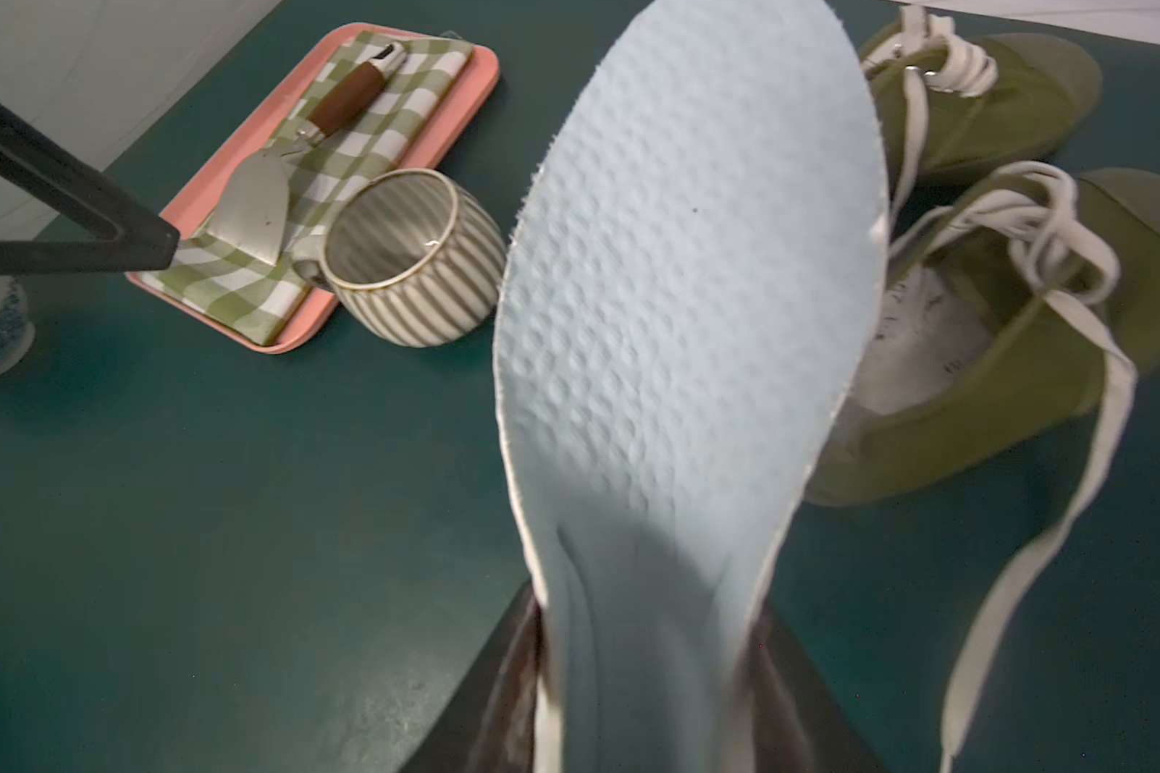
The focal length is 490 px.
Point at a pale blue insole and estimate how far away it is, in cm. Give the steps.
Pixel: (689, 269)
Opposite edges: (494, 345), (838, 405)
Size in the image = √((838 - 494)² + (405 - 345)²) = 349 px
Actual size ≈ 5.6 cm
Distance from the camera = focal length · actual size / size in the image = 490 · 5.6 / 349 = 7.9 cm
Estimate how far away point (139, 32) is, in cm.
53.7
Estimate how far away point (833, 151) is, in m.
0.078
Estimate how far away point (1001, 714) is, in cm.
22.0
